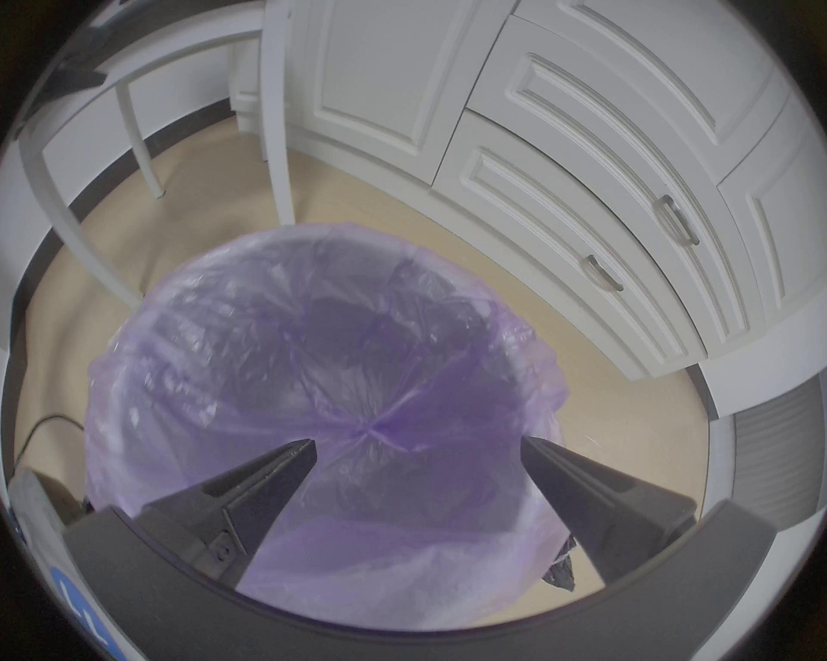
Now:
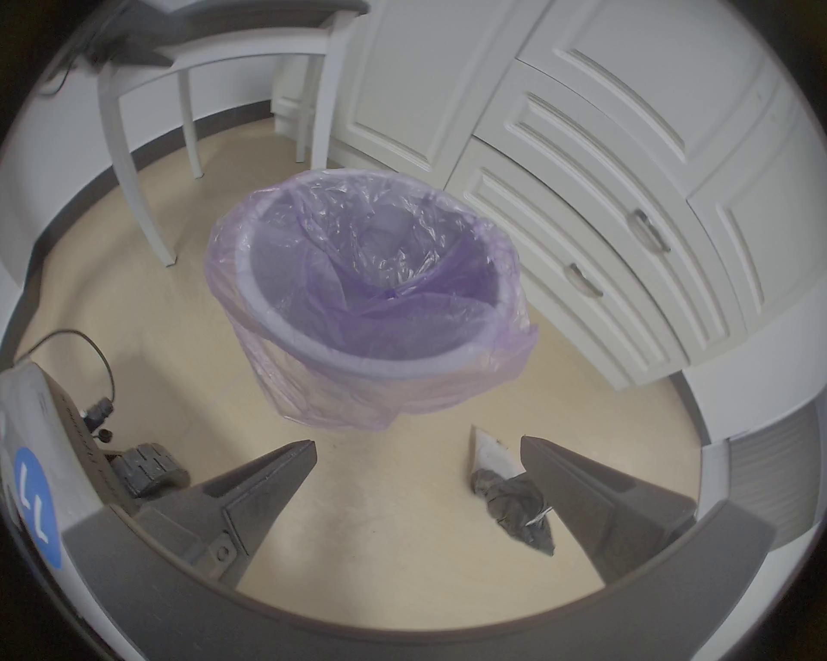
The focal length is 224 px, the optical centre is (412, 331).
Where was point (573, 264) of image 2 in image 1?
[590, 255]
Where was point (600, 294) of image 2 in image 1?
[619, 288]
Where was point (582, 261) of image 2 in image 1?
[601, 252]
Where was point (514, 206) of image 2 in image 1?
[521, 191]
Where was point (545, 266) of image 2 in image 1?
[558, 258]
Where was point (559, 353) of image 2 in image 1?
[574, 351]
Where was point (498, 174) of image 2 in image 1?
[500, 154]
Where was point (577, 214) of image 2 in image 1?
[596, 200]
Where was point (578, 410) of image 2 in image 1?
[596, 411]
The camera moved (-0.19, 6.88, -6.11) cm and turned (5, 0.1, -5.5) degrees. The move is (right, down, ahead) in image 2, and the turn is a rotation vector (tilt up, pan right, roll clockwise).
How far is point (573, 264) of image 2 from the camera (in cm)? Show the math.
In image 1: (590, 255)
Lens distortion: too large to triangulate
Depth ≈ 42.7 cm
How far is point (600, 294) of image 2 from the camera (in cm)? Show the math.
In image 1: (619, 288)
Lens distortion: too large to triangulate
Depth ≈ 42.2 cm
